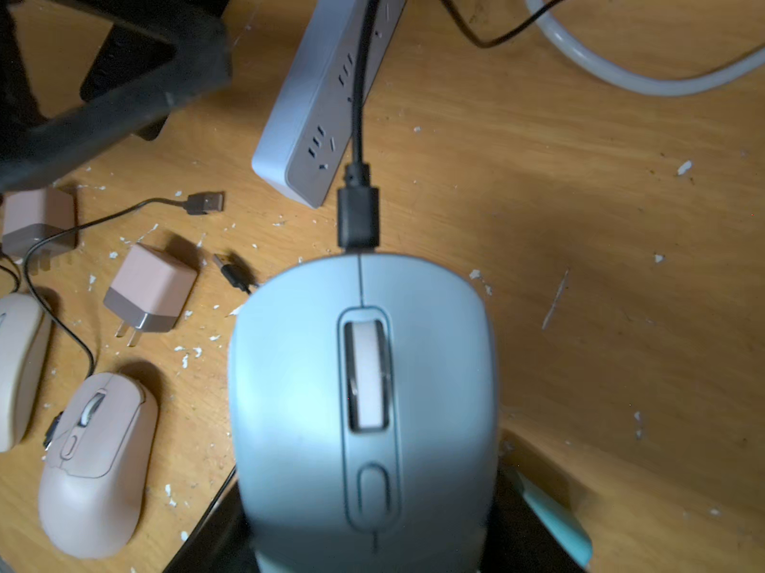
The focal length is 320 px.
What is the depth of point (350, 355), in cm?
6.2
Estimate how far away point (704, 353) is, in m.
0.15
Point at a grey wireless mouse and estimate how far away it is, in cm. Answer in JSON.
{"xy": [365, 373], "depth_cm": 6.2}
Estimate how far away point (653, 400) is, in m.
0.15
